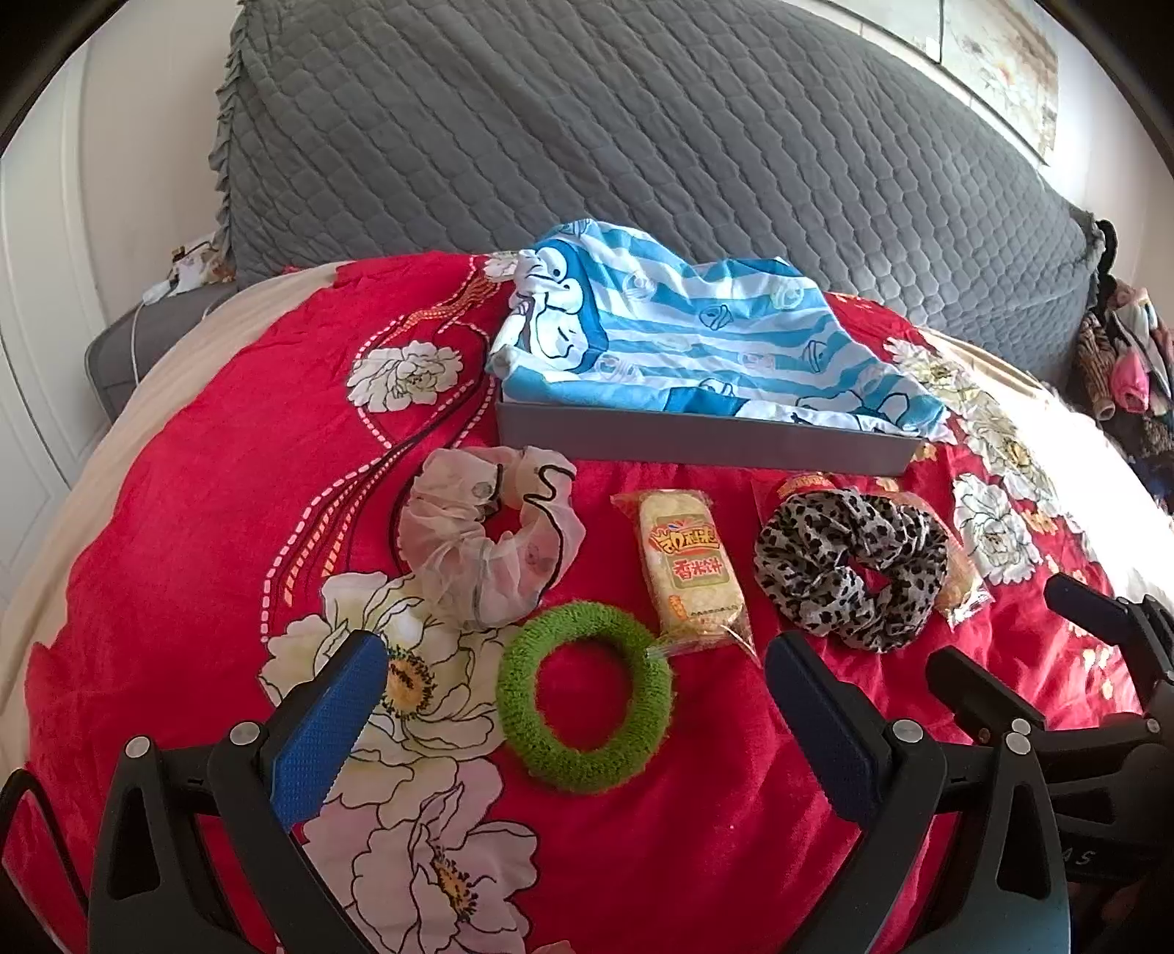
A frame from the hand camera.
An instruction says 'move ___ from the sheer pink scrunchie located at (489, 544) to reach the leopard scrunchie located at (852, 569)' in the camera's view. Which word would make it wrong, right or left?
left
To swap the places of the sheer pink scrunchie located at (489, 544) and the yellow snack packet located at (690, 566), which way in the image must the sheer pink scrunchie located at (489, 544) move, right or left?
right
